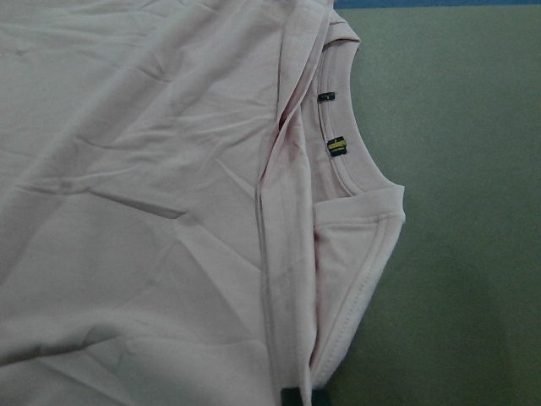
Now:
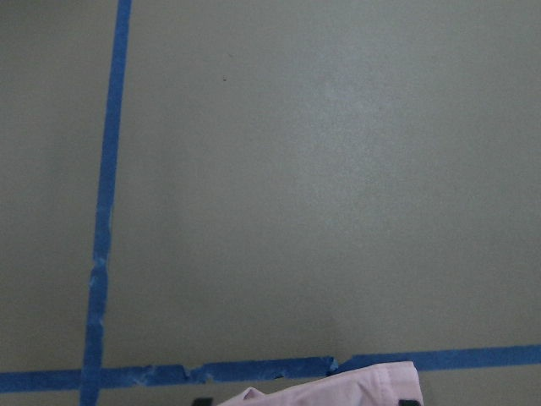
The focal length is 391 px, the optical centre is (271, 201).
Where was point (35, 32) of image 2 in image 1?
out of view
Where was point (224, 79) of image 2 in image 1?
out of view
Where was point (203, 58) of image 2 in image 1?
out of view
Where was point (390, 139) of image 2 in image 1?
out of view
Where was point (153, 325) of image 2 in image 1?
out of view
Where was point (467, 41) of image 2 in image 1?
out of view
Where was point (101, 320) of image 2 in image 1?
out of view
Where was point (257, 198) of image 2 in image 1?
out of view
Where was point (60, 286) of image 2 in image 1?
out of view
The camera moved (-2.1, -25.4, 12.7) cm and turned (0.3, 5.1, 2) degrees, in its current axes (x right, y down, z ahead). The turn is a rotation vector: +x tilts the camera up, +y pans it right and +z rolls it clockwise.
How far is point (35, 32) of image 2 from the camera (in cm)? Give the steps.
Match in image 1: out of view, so can't triangulate
Depth by eye ≈ 28.1 cm
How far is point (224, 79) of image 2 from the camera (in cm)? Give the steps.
Match in image 1: out of view, so can't triangulate
Depth by eye ≈ 27.2 cm
